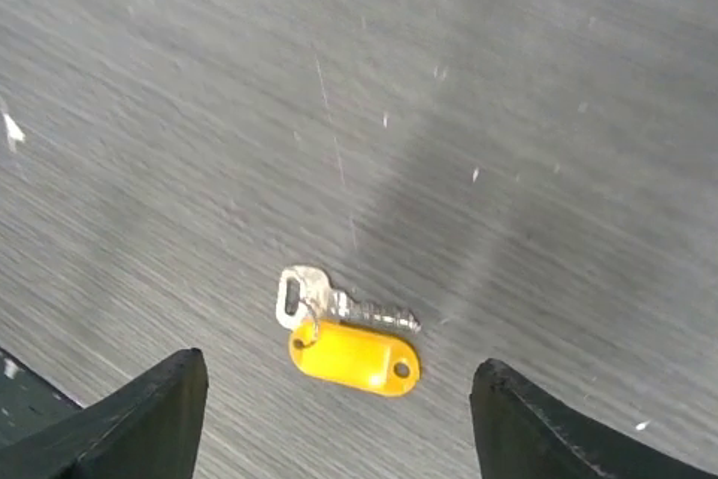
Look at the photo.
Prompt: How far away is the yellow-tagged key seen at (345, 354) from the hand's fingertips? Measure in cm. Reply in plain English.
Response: Estimated at 8.0 cm.

